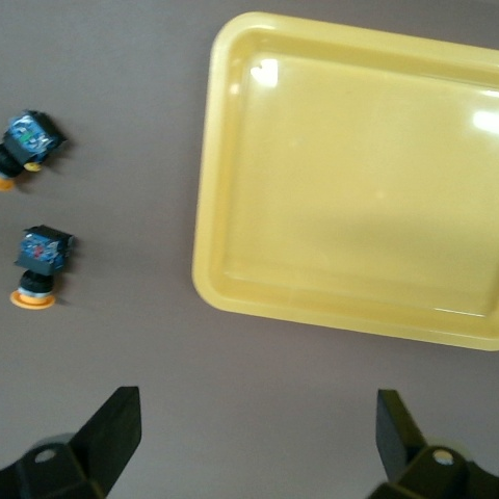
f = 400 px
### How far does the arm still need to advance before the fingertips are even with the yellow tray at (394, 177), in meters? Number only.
0.229

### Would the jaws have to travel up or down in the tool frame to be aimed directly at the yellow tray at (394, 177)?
up

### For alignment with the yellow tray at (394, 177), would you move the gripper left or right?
right

